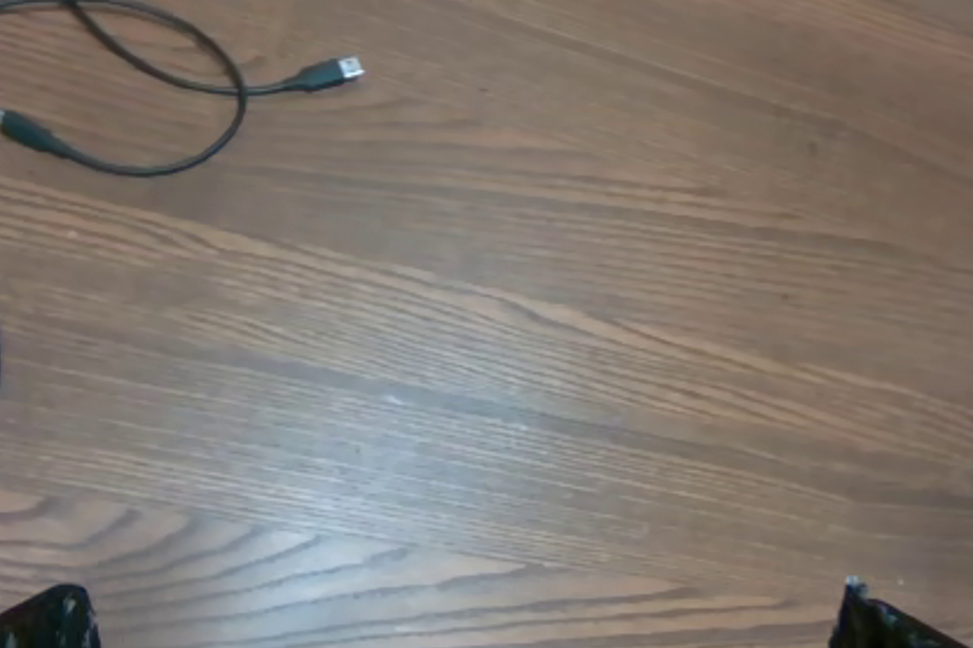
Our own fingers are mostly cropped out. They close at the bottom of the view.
### how far in front of the tool tip is the dark plug seen at (17,125), along the approach
Round it. Answer in a sentence.
Along the gripper's pointing direction, the dark plug seen at (17,125) lies ahead of the fingertips by 14 in.

### The dark plug seen at (17,125) is to the right of the end effector, true?
no

